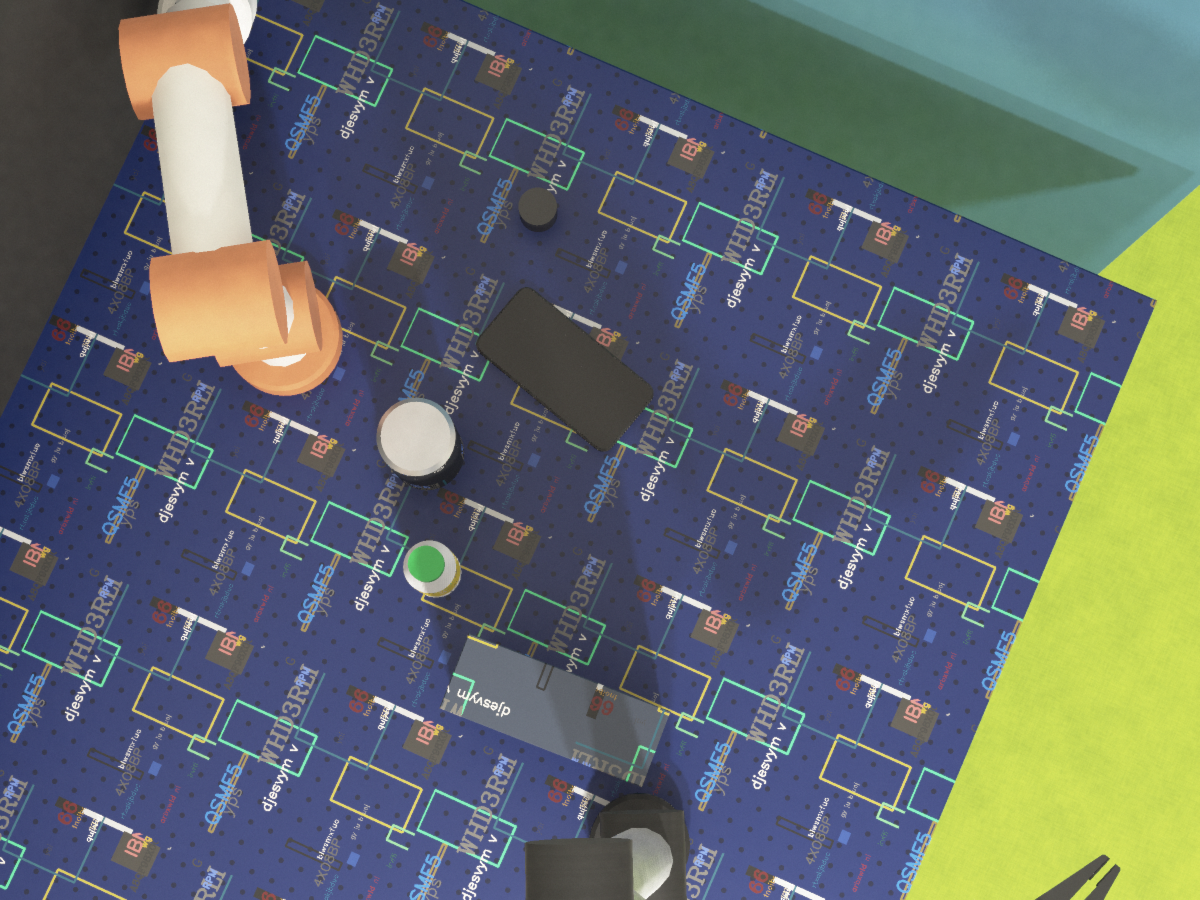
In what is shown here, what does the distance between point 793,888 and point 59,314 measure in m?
0.825

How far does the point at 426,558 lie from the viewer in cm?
175.8

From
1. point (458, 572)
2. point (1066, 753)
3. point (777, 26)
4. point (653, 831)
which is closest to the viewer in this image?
point (653, 831)

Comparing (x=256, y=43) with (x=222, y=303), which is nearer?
(x=222, y=303)

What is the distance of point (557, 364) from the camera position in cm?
188.6

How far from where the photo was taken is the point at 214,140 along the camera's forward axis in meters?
1.566

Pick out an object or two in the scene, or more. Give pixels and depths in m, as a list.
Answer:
- cylinder (538, 209): 1.883 m
- can (420, 443): 1.762 m

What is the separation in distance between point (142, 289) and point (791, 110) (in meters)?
0.790

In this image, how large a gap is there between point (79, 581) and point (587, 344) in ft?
1.625

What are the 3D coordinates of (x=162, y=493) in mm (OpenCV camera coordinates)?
(-388, 39, 1880)

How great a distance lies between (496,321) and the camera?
1.890 metres

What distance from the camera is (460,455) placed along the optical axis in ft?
6.035

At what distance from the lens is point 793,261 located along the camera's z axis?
1905 millimetres

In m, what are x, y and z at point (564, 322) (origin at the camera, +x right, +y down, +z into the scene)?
(-0.032, -0.114, 1.890)

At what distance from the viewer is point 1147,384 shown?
110.52 inches

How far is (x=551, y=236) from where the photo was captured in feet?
6.260

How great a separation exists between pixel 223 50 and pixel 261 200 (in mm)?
331
